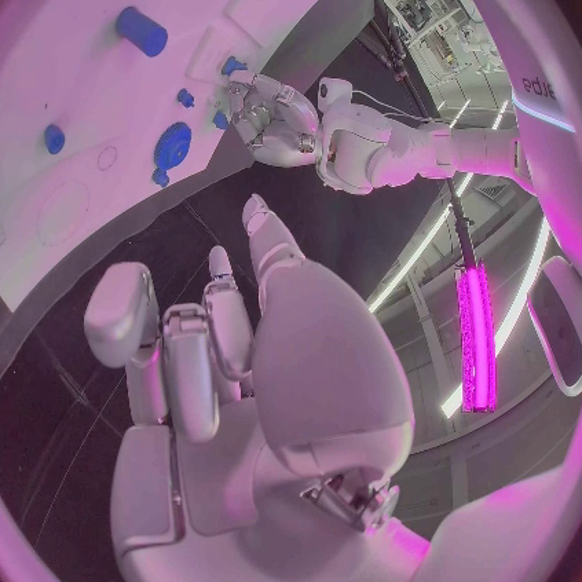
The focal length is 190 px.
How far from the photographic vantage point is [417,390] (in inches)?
91.43

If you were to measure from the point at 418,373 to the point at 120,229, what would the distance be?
3.298m

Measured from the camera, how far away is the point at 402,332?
98.55 inches

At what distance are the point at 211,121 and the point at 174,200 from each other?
0.162m

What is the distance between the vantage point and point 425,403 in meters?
2.162

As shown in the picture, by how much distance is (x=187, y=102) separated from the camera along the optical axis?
142mm

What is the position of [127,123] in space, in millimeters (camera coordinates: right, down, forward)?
(-150, -127, 100)

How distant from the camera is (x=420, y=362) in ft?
7.741

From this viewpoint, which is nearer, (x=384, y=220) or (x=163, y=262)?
(x=163, y=262)

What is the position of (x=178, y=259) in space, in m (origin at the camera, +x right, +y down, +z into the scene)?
(-0.518, -0.117, 0.747)

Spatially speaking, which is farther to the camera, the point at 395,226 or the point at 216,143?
the point at 395,226

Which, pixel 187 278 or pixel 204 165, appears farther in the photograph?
pixel 187 278

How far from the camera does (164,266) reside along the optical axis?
0.689 metres

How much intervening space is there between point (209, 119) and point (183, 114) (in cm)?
7.0

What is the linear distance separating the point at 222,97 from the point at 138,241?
2.170 ft

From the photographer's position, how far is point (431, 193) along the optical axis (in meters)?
1.122

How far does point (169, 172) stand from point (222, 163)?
221 mm

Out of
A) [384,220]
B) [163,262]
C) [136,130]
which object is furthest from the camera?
[384,220]

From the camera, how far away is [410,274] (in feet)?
8.300

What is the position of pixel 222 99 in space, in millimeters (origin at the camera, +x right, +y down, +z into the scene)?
(-100, -238, 213)

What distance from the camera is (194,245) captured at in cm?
82.9

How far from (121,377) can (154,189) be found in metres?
0.610

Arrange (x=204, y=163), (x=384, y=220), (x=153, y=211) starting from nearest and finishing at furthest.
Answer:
(x=153, y=211) → (x=204, y=163) → (x=384, y=220)
